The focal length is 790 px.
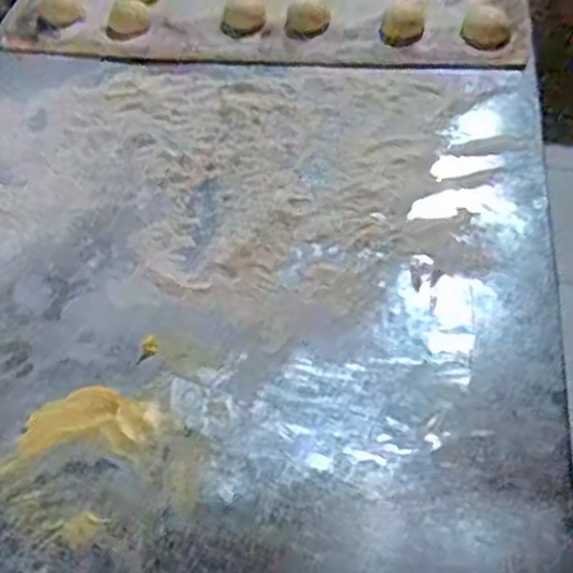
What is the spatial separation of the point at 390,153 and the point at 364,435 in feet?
1.04

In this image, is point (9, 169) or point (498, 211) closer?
point (498, 211)

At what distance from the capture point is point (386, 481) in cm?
55.5

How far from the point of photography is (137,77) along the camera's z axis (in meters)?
0.91

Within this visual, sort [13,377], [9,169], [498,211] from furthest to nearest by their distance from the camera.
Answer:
[9,169], [498,211], [13,377]

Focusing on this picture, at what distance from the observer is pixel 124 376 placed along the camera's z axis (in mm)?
621

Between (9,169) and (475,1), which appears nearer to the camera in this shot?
(9,169)

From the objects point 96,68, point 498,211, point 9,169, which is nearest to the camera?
point 498,211

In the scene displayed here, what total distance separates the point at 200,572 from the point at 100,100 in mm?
565

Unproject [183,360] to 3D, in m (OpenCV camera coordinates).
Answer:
(-0.082, 0.059, 0.630)

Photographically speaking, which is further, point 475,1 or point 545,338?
point 475,1

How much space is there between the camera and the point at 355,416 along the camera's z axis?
589 mm

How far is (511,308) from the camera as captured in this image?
2.131ft

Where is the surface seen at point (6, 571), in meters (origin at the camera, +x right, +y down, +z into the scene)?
(-0.186, 0.189, 0.513)

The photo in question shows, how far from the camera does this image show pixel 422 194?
2.442 feet

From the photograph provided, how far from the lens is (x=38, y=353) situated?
0.64 m

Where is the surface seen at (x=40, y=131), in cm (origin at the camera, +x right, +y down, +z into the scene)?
(-26.3, -16.6, 85.0)

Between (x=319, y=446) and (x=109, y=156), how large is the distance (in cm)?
40.7

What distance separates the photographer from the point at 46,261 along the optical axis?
28.14 inches

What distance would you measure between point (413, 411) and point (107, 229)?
33.5cm

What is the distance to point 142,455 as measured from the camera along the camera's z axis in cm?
56.7

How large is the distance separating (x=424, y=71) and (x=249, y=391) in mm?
448

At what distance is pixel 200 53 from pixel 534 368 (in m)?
0.55
